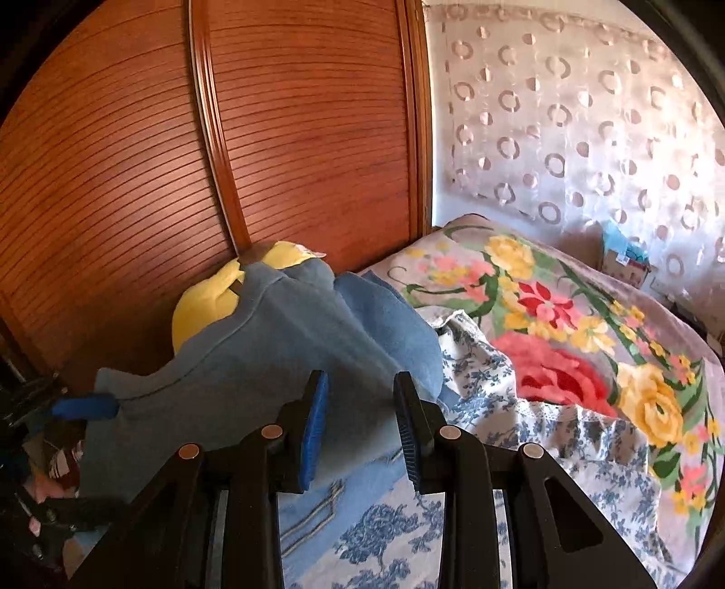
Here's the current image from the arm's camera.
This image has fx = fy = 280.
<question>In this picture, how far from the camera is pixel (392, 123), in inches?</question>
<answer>about 31.5 in</answer>
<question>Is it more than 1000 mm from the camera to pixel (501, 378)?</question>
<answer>no</answer>
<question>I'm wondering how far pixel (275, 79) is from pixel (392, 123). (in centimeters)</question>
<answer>about 44.8 cm</answer>
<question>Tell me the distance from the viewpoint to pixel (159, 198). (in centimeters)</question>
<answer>about 47.4 cm</answer>
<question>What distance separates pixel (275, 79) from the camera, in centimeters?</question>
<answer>about 49.1 cm</answer>
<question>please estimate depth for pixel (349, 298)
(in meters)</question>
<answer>about 0.204 m</answer>
